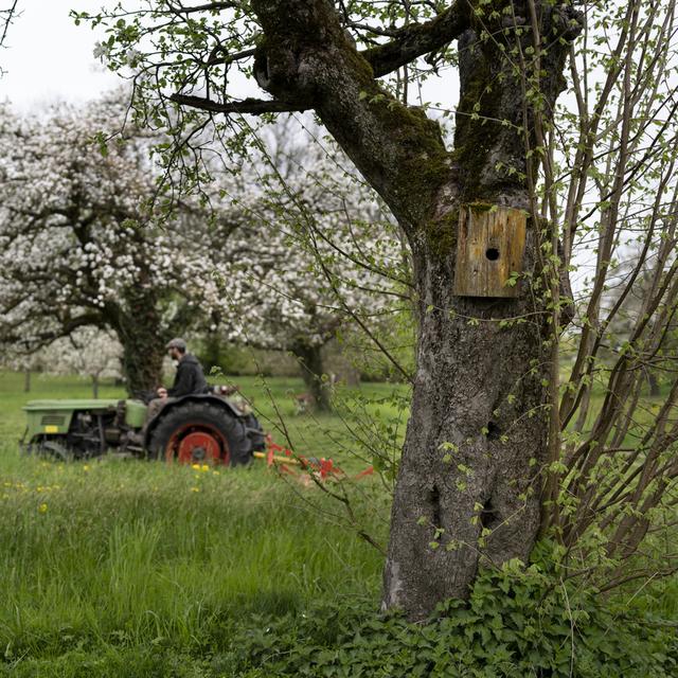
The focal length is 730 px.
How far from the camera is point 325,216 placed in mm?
15820

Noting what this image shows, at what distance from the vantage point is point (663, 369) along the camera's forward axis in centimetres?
316

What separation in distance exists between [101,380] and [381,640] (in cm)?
4064

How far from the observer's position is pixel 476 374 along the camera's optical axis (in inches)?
133

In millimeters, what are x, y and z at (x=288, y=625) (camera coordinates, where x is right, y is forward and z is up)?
(-261, 3773, -1489)

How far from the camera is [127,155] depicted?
1498 cm

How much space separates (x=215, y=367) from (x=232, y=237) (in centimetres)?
1278

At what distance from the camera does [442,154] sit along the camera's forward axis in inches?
141

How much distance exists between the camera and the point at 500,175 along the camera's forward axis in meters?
3.39

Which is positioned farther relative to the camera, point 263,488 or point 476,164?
point 263,488

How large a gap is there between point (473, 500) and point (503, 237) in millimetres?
1226

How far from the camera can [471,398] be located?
339cm

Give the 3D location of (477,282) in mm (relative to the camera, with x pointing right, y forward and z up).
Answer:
(628, 3299, 257)

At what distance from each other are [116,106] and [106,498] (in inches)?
471

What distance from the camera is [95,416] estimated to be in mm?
9523

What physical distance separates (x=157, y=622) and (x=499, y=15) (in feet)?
11.2

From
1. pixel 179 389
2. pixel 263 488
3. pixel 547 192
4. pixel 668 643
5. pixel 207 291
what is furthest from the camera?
pixel 207 291

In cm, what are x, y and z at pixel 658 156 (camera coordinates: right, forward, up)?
(140, 319, 80)

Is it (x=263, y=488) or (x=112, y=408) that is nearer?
(x=263, y=488)

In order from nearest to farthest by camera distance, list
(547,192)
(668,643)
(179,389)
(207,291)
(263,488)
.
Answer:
(547,192) < (668,643) < (263,488) < (179,389) < (207,291)

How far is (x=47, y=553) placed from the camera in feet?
14.9

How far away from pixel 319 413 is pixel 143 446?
1084 cm
